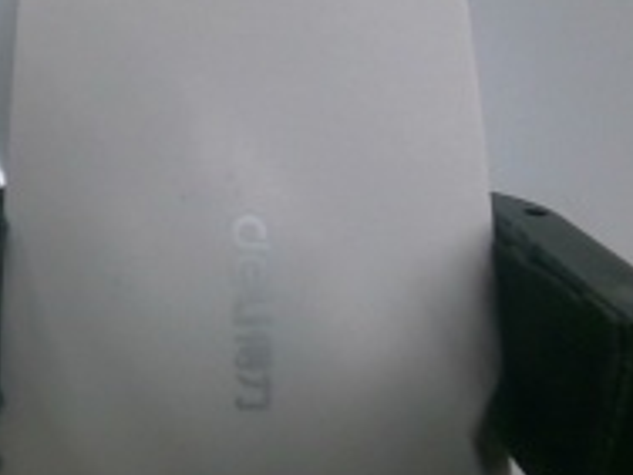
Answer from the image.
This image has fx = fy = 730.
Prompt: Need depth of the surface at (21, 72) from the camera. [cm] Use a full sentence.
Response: From where the picture was taken, the surface at (21, 72) is about 8.4 centimeters away.

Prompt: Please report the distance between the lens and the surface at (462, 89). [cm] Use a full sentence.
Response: Looking through the camera, the surface at (462, 89) is about 9.2 centimeters away.

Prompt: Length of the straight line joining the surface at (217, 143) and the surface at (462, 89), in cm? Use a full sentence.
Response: The 3D distance between the surface at (217, 143) and the surface at (462, 89) comes to 3.0 centimeters.

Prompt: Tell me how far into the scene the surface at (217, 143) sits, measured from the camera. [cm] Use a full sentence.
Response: The range from the camera to the surface at (217, 143) is 8.6 centimeters.

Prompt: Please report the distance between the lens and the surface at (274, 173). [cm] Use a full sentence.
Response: The camera's distance to the surface at (274, 173) comes out to 8.6 centimeters.

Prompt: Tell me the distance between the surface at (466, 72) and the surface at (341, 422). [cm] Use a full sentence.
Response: The estimated distance from the surface at (341, 422) to the surface at (466, 72) is 4.4 centimeters.

